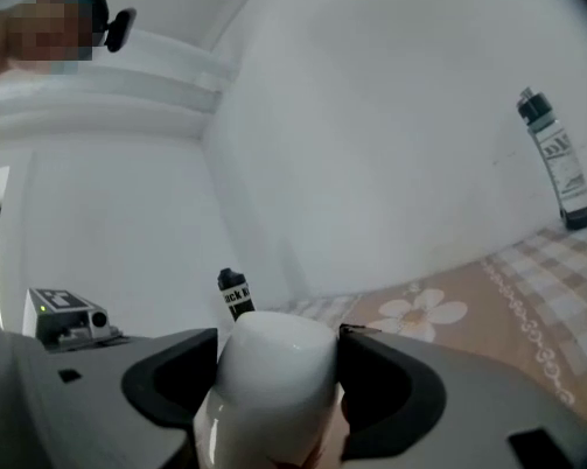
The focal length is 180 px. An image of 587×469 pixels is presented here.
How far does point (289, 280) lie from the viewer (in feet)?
2.180

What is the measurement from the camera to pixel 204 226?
31.61 inches

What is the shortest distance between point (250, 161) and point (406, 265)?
2.236 feet

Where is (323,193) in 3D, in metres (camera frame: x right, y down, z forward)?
(0.093, -0.126, 0.528)

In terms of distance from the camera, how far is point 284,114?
1.853ft

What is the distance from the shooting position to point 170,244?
66.3 centimetres

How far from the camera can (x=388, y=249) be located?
1.431 ft

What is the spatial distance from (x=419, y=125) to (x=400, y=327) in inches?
17.22

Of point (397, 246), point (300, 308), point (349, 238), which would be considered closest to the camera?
point (397, 246)

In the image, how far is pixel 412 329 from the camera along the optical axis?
0.736ft

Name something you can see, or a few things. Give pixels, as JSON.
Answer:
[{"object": "cup", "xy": [274, 413]}]

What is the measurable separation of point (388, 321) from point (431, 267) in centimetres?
20.4

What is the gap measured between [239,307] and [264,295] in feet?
1.015

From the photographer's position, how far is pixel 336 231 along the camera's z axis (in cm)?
52.0

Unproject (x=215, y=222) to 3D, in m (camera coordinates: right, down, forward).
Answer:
(-0.405, -0.066, 0.854)

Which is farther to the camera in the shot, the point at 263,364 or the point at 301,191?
the point at 301,191

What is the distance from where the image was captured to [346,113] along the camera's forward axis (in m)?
0.440

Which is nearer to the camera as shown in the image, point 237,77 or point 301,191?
point 301,191
